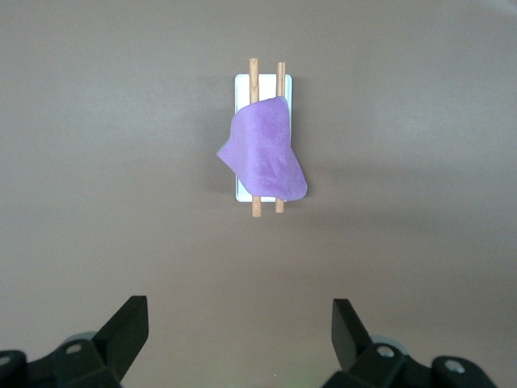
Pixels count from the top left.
In the gripper frame, how far must I translate up or down so I'm aligned with the towel seen at (x=262, y=158)?
A. 9.4 cm down
B. 9.4 cm up
=> B
How far left or right should I steer the arm to line up with the towel seen at (x=262, y=158)? [cm]
=> 1.3 cm right.
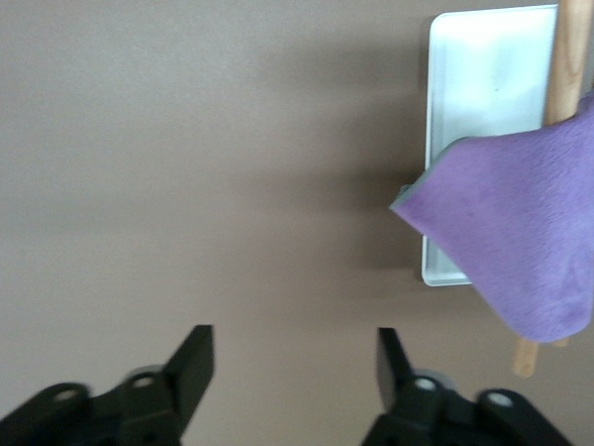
In the gripper frame, how far must I translate up or down so I'm aligned with the towel seen at (x=524, y=238)?
A. 4.2 cm down
B. 4.2 cm up
=> B
How far left or right should I steer the arm to line up with the towel seen at (x=524, y=238)?
A. 12.8 cm left
B. 12.8 cm right
=> B
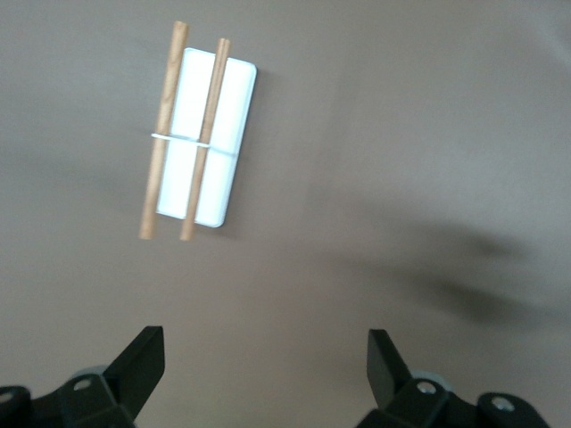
In the gripper frame, how far must I translate up or down so I'm aligned with the rack seen at (x=201, y=134)?
A. 13.8 cm up
B. 13.8 cm down
=> A
How far left or right should I steer the arm to line up with the rack seen at (x=201, y=134)?
A. 9.2 cm left
B. 9.2 cm right
=> A
